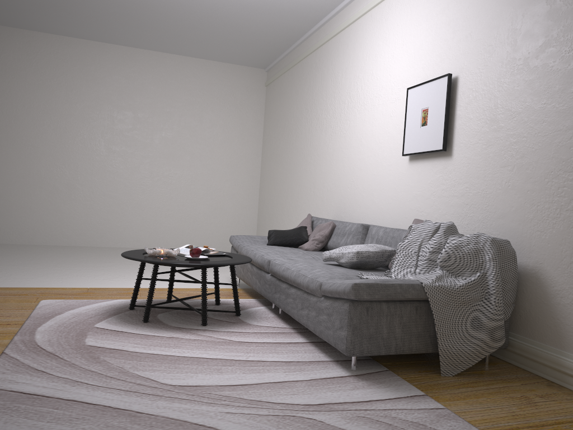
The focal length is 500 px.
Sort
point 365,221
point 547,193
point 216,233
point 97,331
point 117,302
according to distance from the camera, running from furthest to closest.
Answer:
point 216,233 → point 365,221 → point 117,302 → point 97,331 → point 547,193

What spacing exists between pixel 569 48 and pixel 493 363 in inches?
73.2

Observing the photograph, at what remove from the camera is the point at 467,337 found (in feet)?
8.88

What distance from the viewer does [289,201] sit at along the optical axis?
719 centimetres

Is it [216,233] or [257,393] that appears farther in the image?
[216,233]

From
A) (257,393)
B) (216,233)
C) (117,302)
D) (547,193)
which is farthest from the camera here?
(216,233)

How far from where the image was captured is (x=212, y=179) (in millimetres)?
8477

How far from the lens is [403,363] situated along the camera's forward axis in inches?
113

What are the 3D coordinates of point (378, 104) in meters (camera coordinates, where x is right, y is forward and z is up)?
(0.70, 4.80, 1.08)

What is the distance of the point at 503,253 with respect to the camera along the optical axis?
2.87m

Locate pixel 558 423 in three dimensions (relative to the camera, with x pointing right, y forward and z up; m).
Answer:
(1.10, 2.16, -0.91)

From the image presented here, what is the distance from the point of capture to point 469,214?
3466 millimetres

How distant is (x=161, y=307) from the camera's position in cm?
369

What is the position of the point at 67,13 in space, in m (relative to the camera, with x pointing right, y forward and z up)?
(-3.19, 6.61, 2.69)

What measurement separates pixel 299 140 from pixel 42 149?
13.1 feet

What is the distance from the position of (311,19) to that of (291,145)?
1.77 m

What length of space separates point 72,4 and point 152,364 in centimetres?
553

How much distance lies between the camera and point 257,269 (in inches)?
168

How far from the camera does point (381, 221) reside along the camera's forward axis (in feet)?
15.1

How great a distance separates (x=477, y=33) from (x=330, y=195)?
2681mm

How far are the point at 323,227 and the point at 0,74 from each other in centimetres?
576

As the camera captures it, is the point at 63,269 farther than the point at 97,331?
Yes

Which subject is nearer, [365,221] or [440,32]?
[440,32]
